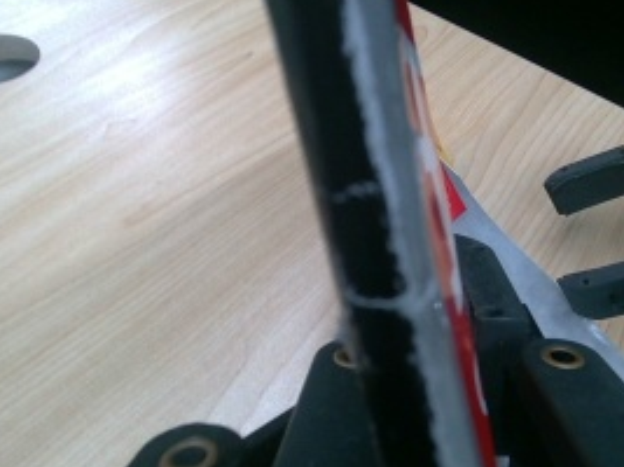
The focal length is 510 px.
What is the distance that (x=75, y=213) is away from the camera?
10.11 inches

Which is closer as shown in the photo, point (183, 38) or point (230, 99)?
point (230, 99)

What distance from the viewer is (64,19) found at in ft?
1.167

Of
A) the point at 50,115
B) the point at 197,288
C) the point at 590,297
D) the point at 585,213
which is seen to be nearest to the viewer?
the point at 590,297

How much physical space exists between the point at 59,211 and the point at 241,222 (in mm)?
85

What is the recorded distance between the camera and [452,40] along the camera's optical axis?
36.6 centimetres

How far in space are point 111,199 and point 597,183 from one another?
0.771ft

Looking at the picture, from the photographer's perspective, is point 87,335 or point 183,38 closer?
point 87,335

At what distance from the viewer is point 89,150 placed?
28.3 cm

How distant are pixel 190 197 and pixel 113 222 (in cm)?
3.7

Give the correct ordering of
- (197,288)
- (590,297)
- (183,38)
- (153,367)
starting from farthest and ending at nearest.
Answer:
1. (183,38)
2. (197,288)
3. (153,367)
4. (590,297)

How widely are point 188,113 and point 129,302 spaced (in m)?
0.124

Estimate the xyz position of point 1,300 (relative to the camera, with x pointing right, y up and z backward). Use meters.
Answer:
(-0.128, -0.028, -0.228)

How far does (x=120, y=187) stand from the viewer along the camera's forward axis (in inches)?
10.52

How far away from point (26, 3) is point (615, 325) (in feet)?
1.341

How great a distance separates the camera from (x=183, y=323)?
8.71 inches

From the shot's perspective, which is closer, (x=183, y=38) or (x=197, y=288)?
(x=197, y=288)

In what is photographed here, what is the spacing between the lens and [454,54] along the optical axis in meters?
0.354

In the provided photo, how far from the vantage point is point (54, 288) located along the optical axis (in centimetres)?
23.1

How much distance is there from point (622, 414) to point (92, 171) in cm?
26.8

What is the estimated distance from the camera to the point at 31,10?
36.0cm

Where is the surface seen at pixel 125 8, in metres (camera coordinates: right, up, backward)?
(-0.125, 0.153, -0.367)

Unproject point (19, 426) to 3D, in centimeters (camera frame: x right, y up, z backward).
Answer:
(-10.4, -7.0, -19.5)
